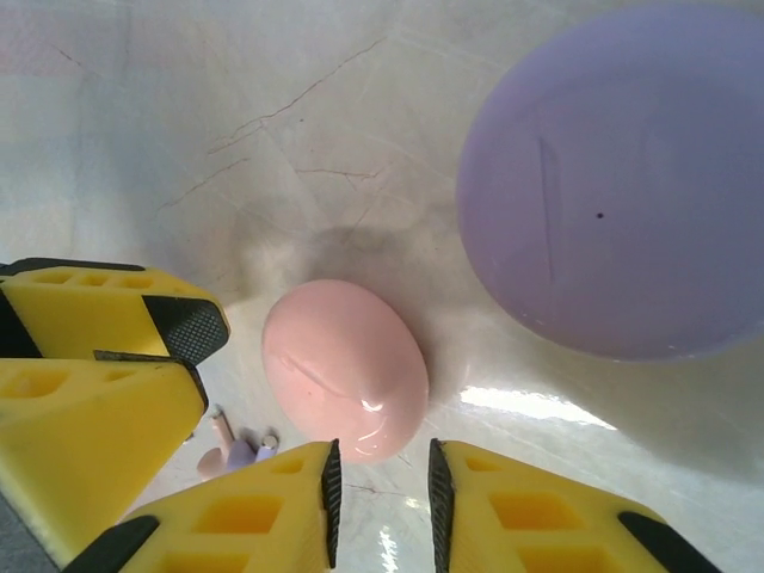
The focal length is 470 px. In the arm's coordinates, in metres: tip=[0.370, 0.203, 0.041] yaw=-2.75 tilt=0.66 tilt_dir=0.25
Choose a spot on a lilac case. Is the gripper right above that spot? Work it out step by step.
Lilac case: pixel (621, 179)
Spot straight below the gripper: (458, 395)
Error right in the picture ≈ 0.032 m
Error up in the picture ≈ 0.057 m
Picture right, in the arm's axes = (cos(yaw), sin(yaw)) = (cos(-2.75), sin(-2.75)) = (-0.924, -0.382)
Picture up, in the arm's axes = (-sin(yaw), cos(yaw)) = (0.382, -0.924)
Move = error right × picture right + error up × picture up = 0.032 × (-0.924, -0.382) + 0.057 × (0.382, -0.924) = (-0.008, -0.065) m
Goal = tip + move = (0.370, 0.203) + (-0.008, -0.065) = (0.362, 0.138) m
Length of the move = √((-0.008)² + (-0.065)²) = 0.065 m
Lined up (within 0.02 m)? 0.065 ≥ 0.02, so no
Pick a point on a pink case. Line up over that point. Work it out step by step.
Pink case: pixel (346, 368)
Spot straight below the gripper: (458, 395)
Error right in the picture ≈ -0.018 m
Error up in the picture ≈ 0.012 m
Picture right, in the arm's axes = (cos(yaw), sin(yaw)) = (cos(-2.75), sin(-2.75)) = (-0.924, -0.382)
Picture up, in the arm's axes = (-sin(yaw), cos(yaw)) = (0.382, -0.924)
Move = error right × picture right + error up × picture up = -0.018 × (-0.924, -0.382) + 0.012 × (0.382, -0.924) = (0.021, -0.004) m
Goal = tip + move = (0.370, 0.203) + (0.021, -0.004) = (0.391, 0.199) m
Length of the move = √(0.021² + (-0.004)²) = 0.021 m
Lined up to begin with (within 0.02 m)? 0.021 ≥ 0.02, so no
